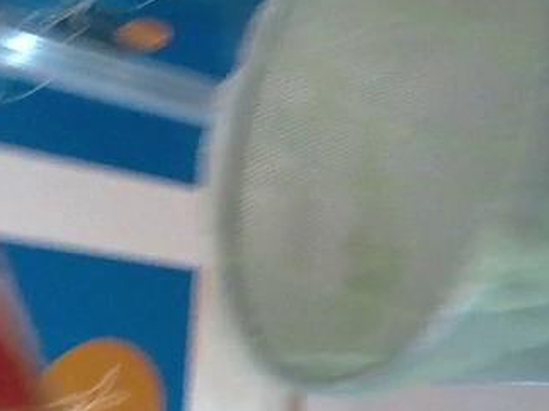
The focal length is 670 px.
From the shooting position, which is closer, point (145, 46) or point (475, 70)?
point (475, 70)

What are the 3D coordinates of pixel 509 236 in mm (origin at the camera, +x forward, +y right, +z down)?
(210, 73, 10)

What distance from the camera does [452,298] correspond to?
227mm

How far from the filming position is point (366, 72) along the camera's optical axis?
17.52 inches

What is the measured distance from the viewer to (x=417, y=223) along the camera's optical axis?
0.44 meters

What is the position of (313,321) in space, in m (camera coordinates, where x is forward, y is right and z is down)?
(0.392, 0.023, 0.069)

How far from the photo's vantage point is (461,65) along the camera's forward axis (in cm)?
42.5

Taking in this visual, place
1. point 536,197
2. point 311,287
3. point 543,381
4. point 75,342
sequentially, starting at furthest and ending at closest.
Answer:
point 75,342
point 311,287
point 543,381
point 536,197

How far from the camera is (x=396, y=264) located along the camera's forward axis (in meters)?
0.43

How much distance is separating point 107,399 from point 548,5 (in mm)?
693

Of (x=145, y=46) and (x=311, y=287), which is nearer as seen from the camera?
(x=311, y=287)

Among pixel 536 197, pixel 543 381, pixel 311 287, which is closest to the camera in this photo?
pixel 536 197

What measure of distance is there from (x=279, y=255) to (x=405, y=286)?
0.09 m

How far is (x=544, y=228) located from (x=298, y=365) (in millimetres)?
165

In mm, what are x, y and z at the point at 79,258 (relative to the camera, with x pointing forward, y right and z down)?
(805, -239, 66)

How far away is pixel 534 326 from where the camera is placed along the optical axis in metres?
0.24

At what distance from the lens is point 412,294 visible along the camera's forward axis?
428mm

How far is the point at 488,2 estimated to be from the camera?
0.39 m

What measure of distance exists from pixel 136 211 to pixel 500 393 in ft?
1.64

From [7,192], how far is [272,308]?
511 mm

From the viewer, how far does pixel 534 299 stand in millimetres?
227

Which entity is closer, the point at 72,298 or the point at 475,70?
the point at 475,70

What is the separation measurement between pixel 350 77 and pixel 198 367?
51.5 cm
